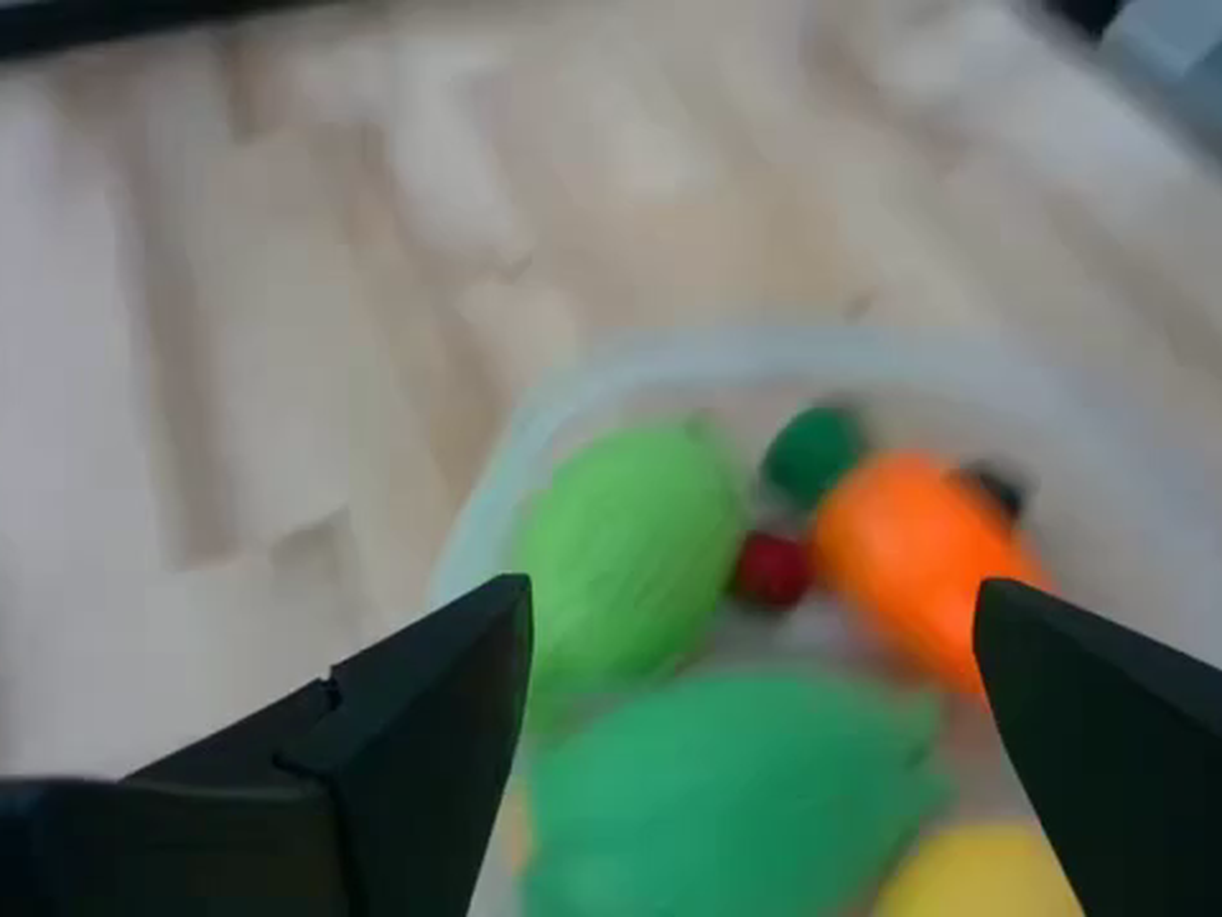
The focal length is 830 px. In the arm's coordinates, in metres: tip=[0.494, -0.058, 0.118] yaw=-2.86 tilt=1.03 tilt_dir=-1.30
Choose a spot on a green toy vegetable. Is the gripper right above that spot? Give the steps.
Green toy vegetable: pixel (734, 803)
Where the gripper would land: (733, 776)
Offset right in the picture ~ 0.000 m
Offset up in the picture ~ -0.004 m
Picture right, in the arm's axes = (cos(yaw), sin(yaw)) = (cos(-2.86), sin(-2.86)) = (-0.961, -0.278)
Picture up, in the arm's axes = (-sin(yaw), cos(yaw)) = (0.278, -0.961)
Move = offset right * picture right + offset up * picture up = 0.000 * (-0.961, -0.278) + (-0.004) * (0.278, -0.961) = (-0.001, 0.004) m
Goal = tip + move = (0.494, -0.058) + (-0.001, 0.004) = (0.493, -0.054) m
Length of the move = sqrt((-0.001)**2 + 0.004**2) = 0.004 m
Lined up (within 0.02 m)? 0.004 < 0.02, so yes
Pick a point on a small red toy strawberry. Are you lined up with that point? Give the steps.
Small red toy strawberry: pixel (772, 559)
Where the gripper would land: (733, 776)
Offset right in the picture ~ 0.014 m
Offset up in the picture ~ 0.065 m
Picture right, in the arm's axes = (cos(yaw), sin(yaw)) = (cos(-2.86), sin(-2.86)) = (-0.961, -0.278)
Picture up, in the arm's axes = (-sin(yaw), cos(yaw)) = (0.278, -0.961)
Move = offset right * picture right + offset up * picture up = 0.014 * (-0.961, -0.278) + 0.065 * (0.278, -0.961) = (0.005, -0.066) m
Goal = tip + move = (0.494, -0.058) + (0.005, -0.066) = (0.499, -0.124) m
Length of the move = sqrt(0.005**2 + (-0.066)**2) = 0.066 m
Lined up (within 0.02 m)? 0.066 >= 0.02, so no
